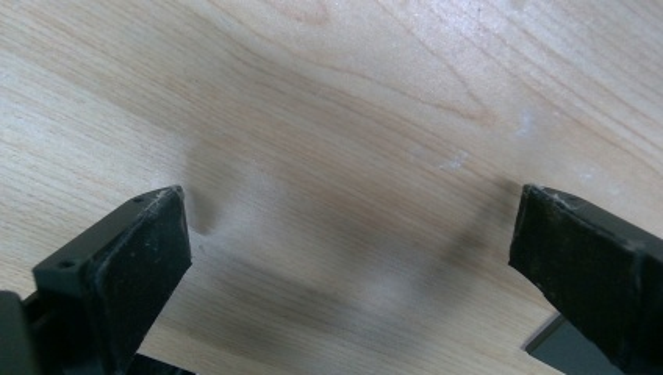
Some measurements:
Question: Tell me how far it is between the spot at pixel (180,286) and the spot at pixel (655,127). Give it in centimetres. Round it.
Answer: Approximately 15 centimetres.

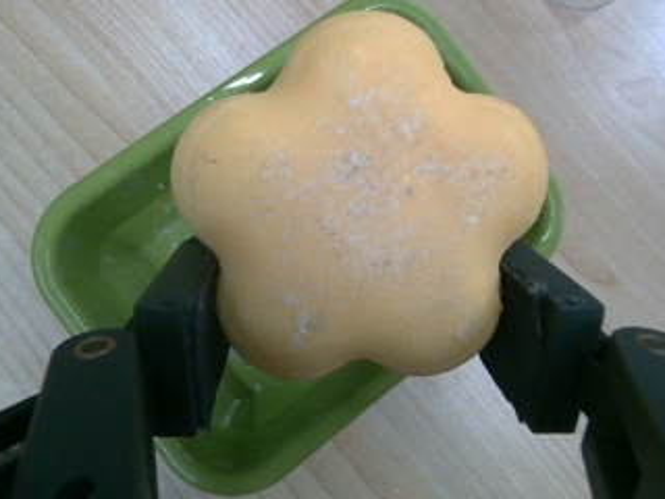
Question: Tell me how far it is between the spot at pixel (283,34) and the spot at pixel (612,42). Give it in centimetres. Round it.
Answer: Approximately 12 centimetres.

